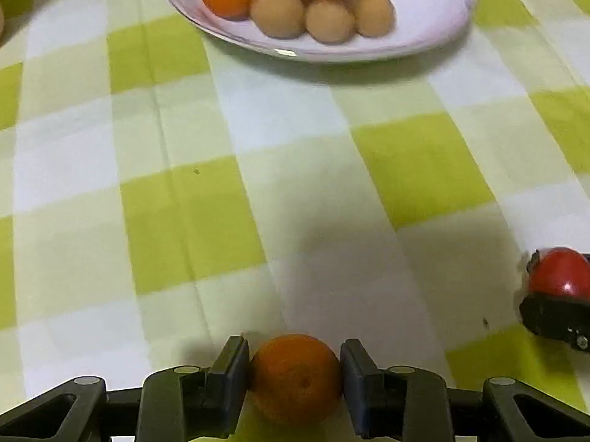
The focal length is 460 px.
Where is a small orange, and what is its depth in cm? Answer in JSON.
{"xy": [297, 382], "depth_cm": 13.5}
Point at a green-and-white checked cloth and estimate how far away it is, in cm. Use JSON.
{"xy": [126, 191], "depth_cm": 19.4}
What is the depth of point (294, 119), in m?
0.214
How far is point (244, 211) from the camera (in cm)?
19.3
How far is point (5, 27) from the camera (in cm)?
24.1
